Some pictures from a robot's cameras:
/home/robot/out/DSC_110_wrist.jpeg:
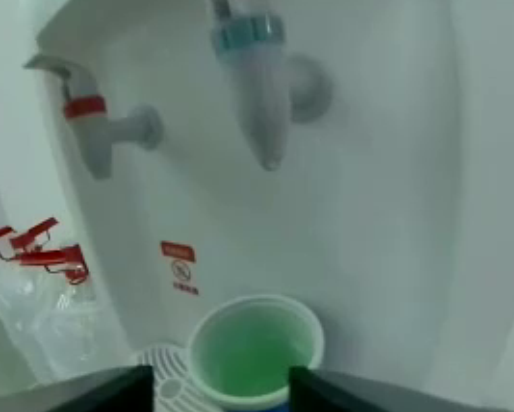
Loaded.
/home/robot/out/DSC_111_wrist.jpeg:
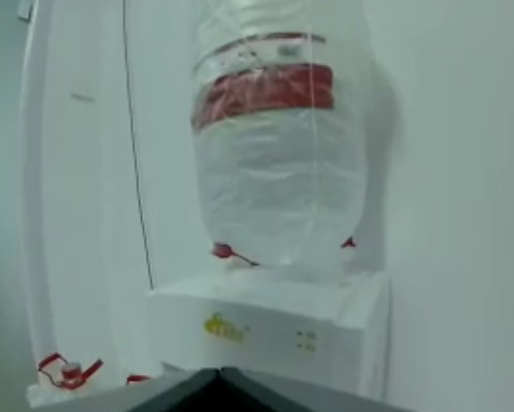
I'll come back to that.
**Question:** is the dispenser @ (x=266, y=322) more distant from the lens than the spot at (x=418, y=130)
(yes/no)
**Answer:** No

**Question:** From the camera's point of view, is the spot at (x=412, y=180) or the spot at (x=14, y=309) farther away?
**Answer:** The spot at (x=14, y=309)

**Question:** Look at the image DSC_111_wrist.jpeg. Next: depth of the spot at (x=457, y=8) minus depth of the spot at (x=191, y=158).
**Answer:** -12.6in

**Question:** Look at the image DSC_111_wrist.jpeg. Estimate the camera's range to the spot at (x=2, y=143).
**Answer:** 29.6in

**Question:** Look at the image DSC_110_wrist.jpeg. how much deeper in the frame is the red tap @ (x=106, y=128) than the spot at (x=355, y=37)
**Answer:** 1.6in

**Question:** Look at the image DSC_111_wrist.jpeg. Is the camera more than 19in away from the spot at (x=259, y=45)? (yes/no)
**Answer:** No

